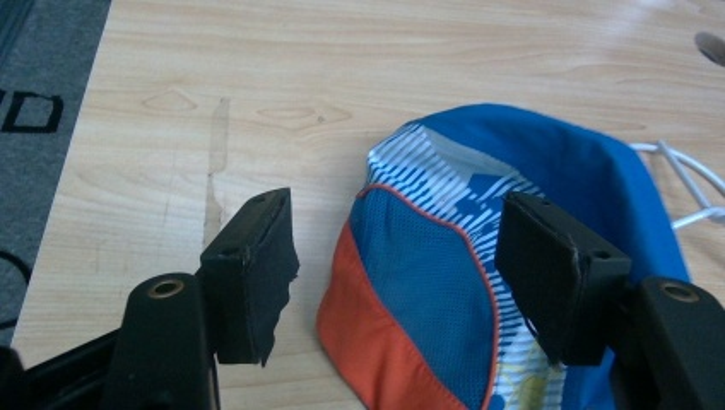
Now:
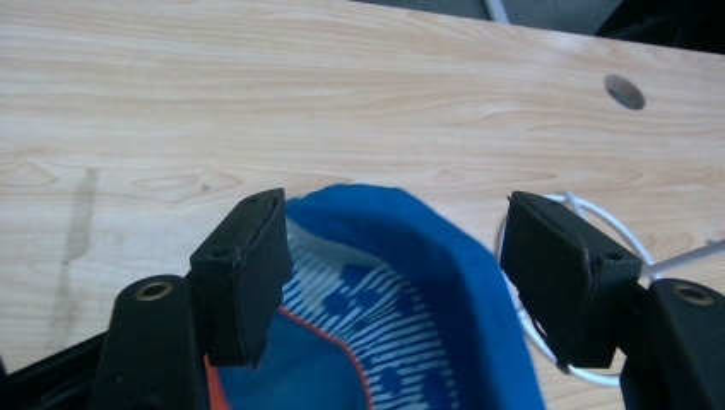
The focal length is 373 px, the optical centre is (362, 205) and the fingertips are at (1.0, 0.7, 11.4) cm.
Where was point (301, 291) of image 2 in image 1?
[432, 196]
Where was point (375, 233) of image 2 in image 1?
[513, 137]
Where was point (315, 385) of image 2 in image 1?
[446, 279]
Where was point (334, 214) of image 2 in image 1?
[474, 122]
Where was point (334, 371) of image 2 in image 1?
[462, 267]
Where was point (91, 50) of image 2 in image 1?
out of view
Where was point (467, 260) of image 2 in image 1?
[615, 151]
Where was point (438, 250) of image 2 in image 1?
[588, 143]
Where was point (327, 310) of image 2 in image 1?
[460, 211]
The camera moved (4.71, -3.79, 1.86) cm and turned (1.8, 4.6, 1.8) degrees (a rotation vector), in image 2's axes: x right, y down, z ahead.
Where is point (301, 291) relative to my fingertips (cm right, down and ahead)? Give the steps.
In image 1: (432, 196)
Lens distortion: small
With the camera's turn undone = (432, 196) rotated by (-1.8, -4.6, -1.8) degrees = (401, 206)
Shift in x = 401 - 301 = 100 px
Pixels from centre = 401 - 362 = 39 px
Depth = (focal length × move right - pixels from centre × move ahead) / shift = (373 × 4.71 - 39 × 1.86) / 100 = (1756.83 - 72.54) / 100 = 1684.29 / 100 = 16.8 cm
Right of the camera = (x - centre x) × depth / focal length = (301 - 362) × 16.8 / 373 = -2.7 cm
Down from the camera = (y - centre y) × depth / focal length = (291 - 205) × 16.8 / 373 = 3.9 cm
From the fingertips = (right, down, depth) - fingertips = (-2.7, 3.9, 16.8) - (1.0, 0.7, 11.4) = (-3.7, 3.2, 5.4) cm
Between the fingers? no
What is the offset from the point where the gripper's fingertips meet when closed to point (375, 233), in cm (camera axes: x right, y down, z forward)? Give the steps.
In image 1: (513, 137)
Lens distortion: small
With the camera's turn undone = (513, 137) rotated by (-1.8, -4.6, -1.8) degrees = (477, 147)
Shift in x = 477 - 375 = 102 px
Pixels from centre = 477 - 362 = 115 px
Depth = (focal length × move right - pixels from centre × move ahead) / shift = (373 × 4.71 - 115 × 1.86) / 102 = (1756.83 - 213.9) / 102 = 1542.93 / 102 = 15.1 cm
Right of the camera = (x - centre x) × depth / focal length = (375 - 362) × 15.1 / 373 = 0.5 cm
Down from the camera = (y - centre y) × depth / focal length = (233 - 205) × 15.1 / 373 = 1.1 cm
From the fingertips = (right, down, depth) - fingertips = (0.5, 1.1, 15.1) - (1.0, 0.7, 11.4) = (-0.5, 0.4, 3.7) cm
Between the fingers? no
